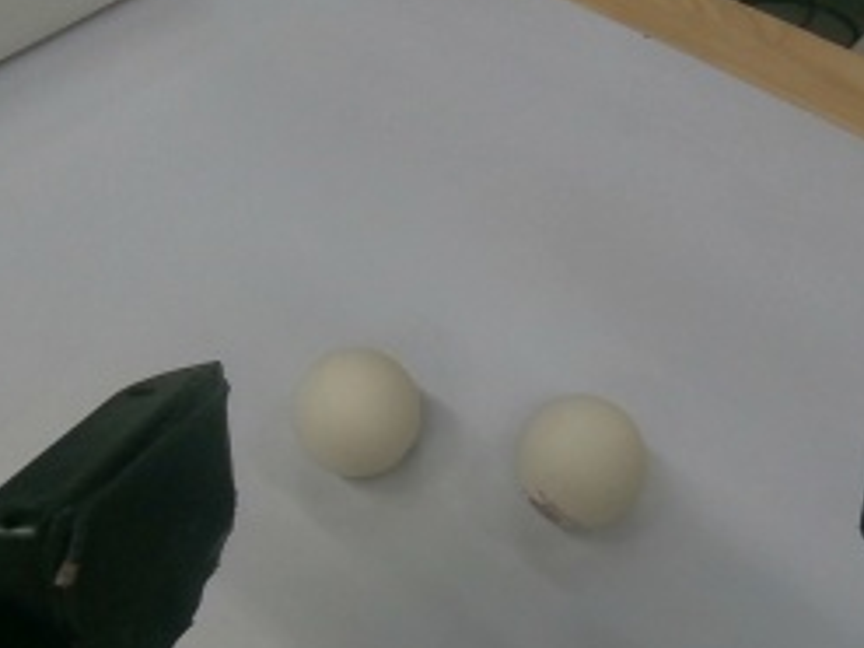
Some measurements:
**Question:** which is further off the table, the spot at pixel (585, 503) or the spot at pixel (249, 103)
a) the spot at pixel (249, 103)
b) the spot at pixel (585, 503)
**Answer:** b)

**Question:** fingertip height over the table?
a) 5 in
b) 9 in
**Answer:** a)

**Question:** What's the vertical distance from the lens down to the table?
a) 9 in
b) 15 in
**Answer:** a)

